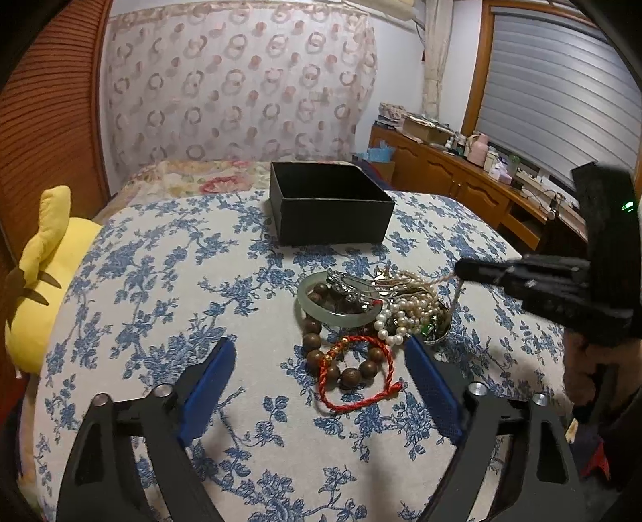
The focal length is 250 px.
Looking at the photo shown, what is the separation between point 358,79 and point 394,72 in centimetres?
41.8

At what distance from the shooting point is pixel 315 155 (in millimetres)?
2077

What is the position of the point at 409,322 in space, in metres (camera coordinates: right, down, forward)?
(0.071, 0.039, 0.187)

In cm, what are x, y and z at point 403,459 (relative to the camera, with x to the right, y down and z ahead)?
(5.3, 11.9, 11.8)

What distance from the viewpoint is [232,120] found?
1.63m

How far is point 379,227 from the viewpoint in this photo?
0.917ft

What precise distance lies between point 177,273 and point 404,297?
217mm

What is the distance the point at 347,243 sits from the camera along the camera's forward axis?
0.29 meters

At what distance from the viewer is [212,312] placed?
18.8 cm

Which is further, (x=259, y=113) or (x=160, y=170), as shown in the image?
(x=259, y=113)

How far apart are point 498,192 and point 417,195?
3.504 feet

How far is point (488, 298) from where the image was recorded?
0.25 m

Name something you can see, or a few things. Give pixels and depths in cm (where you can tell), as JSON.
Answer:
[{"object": "blue-flowered cloth", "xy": [161, 281], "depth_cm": 20.1}, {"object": "thin pale cord", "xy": [445, 277]}]

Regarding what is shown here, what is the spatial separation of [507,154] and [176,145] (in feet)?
8.52

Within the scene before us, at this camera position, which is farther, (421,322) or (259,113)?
(259,113)

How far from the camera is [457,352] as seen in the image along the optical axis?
0.19 metres

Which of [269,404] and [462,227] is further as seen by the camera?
[462,227]

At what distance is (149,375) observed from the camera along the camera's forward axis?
13.4 centimetres
